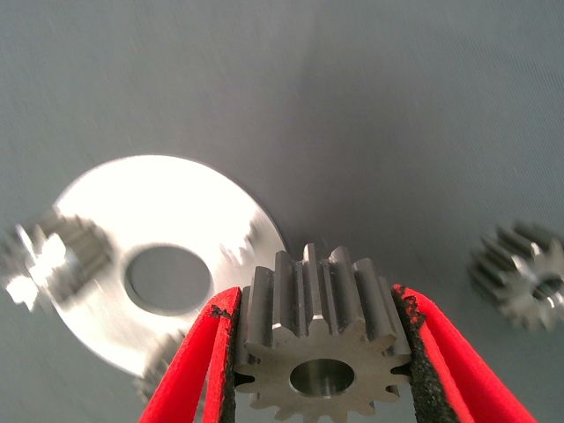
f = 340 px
deeper object, the smaller gear near (313, 348) vs the surface at (23, 135)	surface at (23, 135)
depth at the surface at (305, 375) (mm)	86
the surface at (417, 171) vs the surface at (38, 364) farther	surface at (38, 364)
estimated depth of the surface at (508, 334) (mm)	215
measured distance the smaller gear near (313, 348) to the surface at (23, 135) (mm)	190
